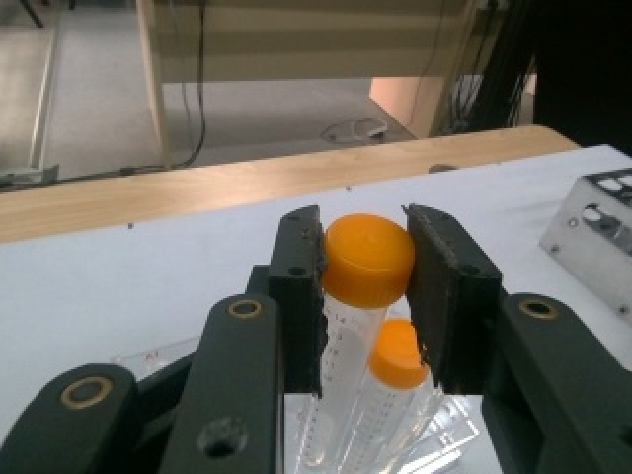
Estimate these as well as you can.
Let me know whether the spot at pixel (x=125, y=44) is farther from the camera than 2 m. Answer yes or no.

yes

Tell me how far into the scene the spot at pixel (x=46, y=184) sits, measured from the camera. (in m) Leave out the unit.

1.46

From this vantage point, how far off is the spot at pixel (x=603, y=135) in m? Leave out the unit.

1.20

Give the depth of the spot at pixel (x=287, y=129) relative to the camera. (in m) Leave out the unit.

1.97

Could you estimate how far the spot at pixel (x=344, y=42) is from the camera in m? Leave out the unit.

1.48

